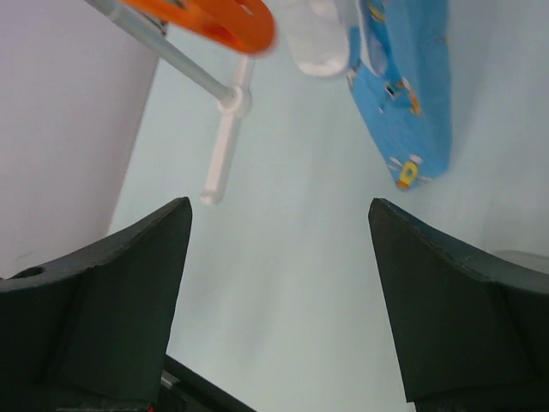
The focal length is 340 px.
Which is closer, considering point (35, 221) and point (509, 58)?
point (509, 58)

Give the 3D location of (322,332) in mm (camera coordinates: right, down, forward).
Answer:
(61, 184, 445)

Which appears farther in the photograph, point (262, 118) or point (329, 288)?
point (262, 118)

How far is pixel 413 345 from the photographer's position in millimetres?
110

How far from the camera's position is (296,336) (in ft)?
1.510

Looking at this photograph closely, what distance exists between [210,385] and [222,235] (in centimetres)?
23.3

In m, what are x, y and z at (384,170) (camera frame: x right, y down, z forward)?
(0.151, -0.033, 0.475)

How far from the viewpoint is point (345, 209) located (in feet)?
1.588

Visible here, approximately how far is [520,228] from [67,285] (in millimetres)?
439

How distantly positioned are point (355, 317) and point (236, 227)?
9.53 inches

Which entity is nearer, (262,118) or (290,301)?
(290,301)

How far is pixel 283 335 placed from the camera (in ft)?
1.543

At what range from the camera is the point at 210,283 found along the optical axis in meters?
0.559

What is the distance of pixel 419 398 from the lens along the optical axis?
0.104m

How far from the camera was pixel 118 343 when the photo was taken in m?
0.089

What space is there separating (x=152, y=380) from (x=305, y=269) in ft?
1.267

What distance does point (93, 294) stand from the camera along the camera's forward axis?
0.077 m

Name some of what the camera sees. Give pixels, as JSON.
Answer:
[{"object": "blue cartoon-print cloth", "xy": [405, 93]}]
